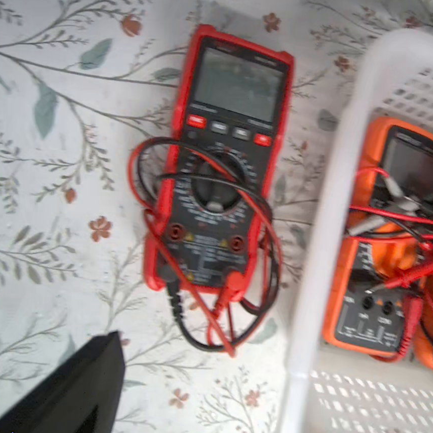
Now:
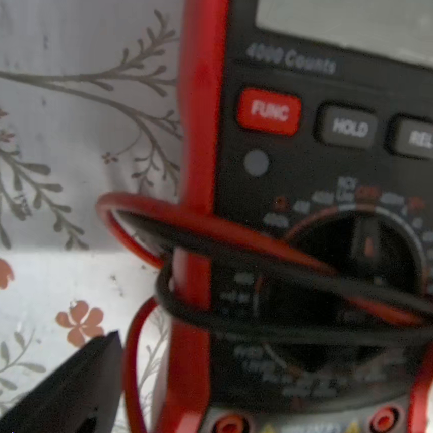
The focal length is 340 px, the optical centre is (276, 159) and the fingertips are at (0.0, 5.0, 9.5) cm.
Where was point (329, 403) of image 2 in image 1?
[214, 228]
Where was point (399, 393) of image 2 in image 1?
[243, 232]
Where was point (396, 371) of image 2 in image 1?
[240, 220]
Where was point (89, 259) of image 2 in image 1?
[112, 196]
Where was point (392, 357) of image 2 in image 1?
[238, 212]
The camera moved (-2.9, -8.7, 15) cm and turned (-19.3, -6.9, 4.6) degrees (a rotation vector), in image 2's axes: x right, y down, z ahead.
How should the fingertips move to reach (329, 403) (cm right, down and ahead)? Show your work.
In image 1: (214, 228)
Lens distortion: small
With the camera's turn undone = (214, 228) rotated by (19.3, 6.9, -4.6) degrees = (257, 115)
Disparity in y = 115 - 403 = -288 px
Pixels from centre = 115 - 159 = -44 px
Depth = (focal length × move down - pixels from centre × move ahead) / disparity = (340 × (-8.7) - (-44) × 15) / (-288) = (-2958 - (-660)) / (-288) = -2298 / (-288) = 8.0 cm
Right of the camera ≈ 1.3 cm
Down from the camera ≈ 5.4 cm
From the fingertips = (right, down, depth) - fingertips = (1.3, 5.4, 8.0) - (0.0, 5.0, 9.5) = (1.3, 0.4, -1.5) cm
If I closed now, would that point be between the fingertips? yes
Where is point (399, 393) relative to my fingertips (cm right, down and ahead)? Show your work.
In image 1: (243, 232)
Lens distortion: small
With the camera's turn undone = (243, 232) rotated by (19.3, 6.9, -4.6) degrees = (286, 117)
Disparity in y = 117 - 393 = -276 px
Pixels from centre = 117 - 159 = -42 px
Depth = (focal length × move down - pixels from centre × move ahead) / disparity = (340 × (-8.7) - (-42) × 15) / (-276) = (-2958 - (-630)) / (-276) = -2328 / (-276) = 8.4 cm
Right of the camera ≈ 3.1 cm
Down from the camera ≈ 5.5 cm
From the fingertips = (right, down, depth) - fingertips = (3.1, 5.5, 8.4) - (0.0, 5.0, 9.5) = (3.1, 0.5, -1.1) cm
If I closed now, would that point be between the fingertips? maybe
